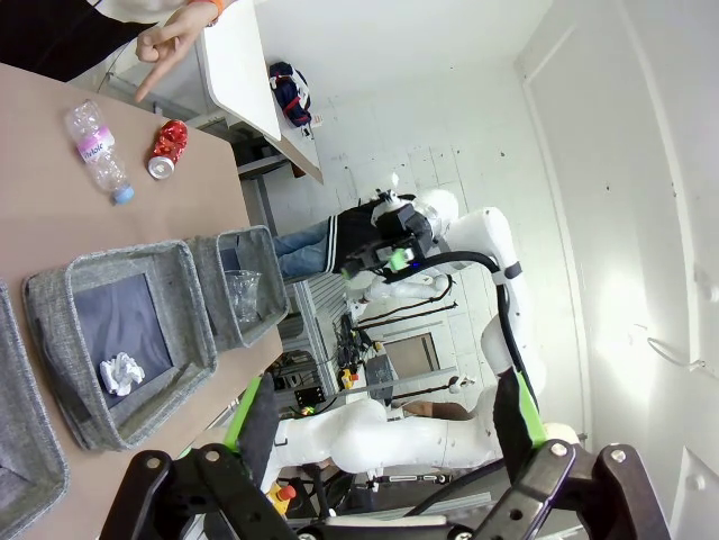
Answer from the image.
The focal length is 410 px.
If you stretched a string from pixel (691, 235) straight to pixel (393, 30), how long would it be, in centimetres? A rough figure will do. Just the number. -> 218
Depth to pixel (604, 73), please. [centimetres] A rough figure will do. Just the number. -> 197
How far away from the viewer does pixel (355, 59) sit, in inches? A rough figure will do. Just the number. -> 104
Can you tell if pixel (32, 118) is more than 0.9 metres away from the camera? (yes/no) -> No.
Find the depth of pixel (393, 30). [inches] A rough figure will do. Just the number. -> 92
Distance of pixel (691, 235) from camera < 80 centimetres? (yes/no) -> No.
